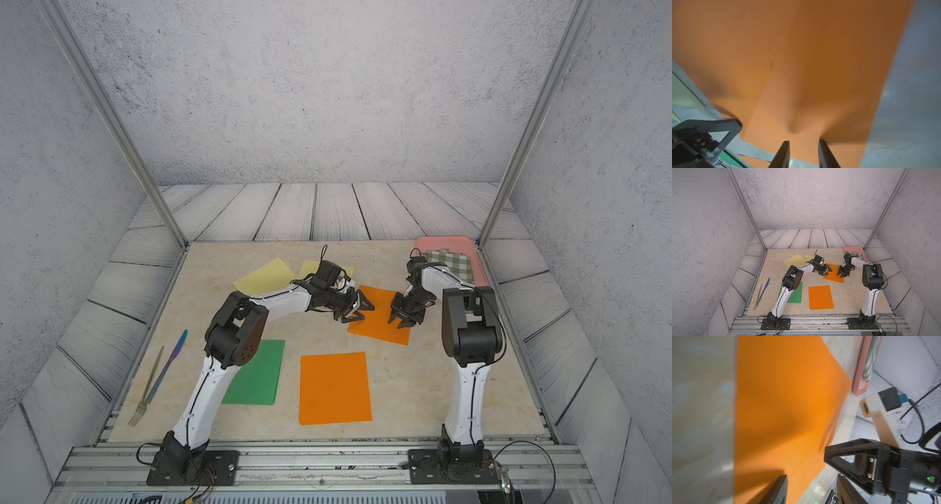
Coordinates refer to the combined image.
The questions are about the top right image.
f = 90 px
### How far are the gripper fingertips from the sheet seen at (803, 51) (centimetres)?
8.2 centimetres

